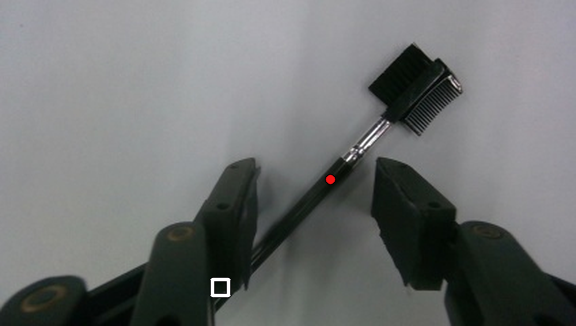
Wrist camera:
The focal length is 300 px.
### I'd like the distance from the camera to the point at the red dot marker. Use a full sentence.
In this image, the depth of the point at the red dot marker is roughly 10.6 cm.

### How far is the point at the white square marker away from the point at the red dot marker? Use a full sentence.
The point at the red dot marker lies at a distance from the point at the white square marker of about 5.4 cm.

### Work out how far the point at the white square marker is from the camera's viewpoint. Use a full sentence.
The range from the camera to the point at the white square marker is 7.0 cm.

